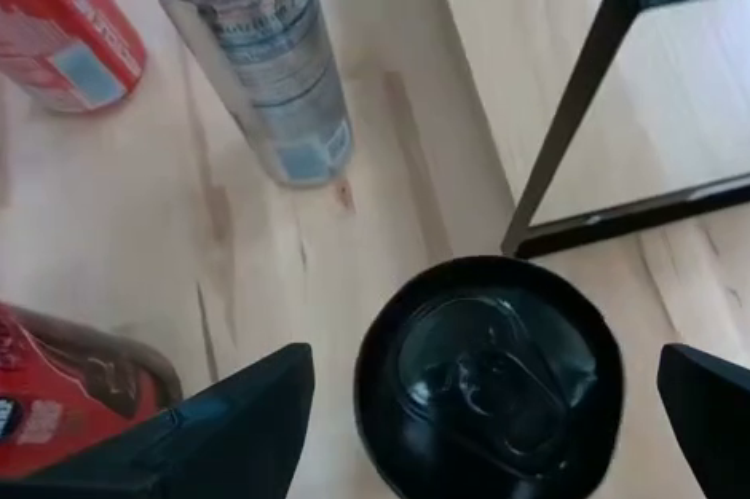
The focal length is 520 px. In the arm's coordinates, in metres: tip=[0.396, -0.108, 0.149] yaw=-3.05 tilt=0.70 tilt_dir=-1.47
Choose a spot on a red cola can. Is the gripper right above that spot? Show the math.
Red cola can: at (55, 383)
Going straight down, the gripper lands at: (499, 370)
Gap right in the picture ≈ -0.131 m
Gap up in the picture ≈ 0.004 m
Picture right, in the arm's axes = (cos(yaw), sin(yaw)) = (cos(-3.05), sin(-3.05)) = (-0.996, -0.091)
Picture up, in the arm's axes = (-sin(yaw), cos(yaw)) = (0.091, -0.996)
Move = gap right × picture right + gap up × picture up = -0.131 × (-0.996, -0.091) + 0.004 × (0.091, -0.996) = (0.131, 0.008) m
New position = tip + move = (0.396, -0.108) + (0.131, 0.008) = (0.527, -0.100) m
Distance to move = √(0.131² + 0.008²) = 0.131 m
Lined up (within 0.02 m)? 0.131 ≥ 0.02, so no
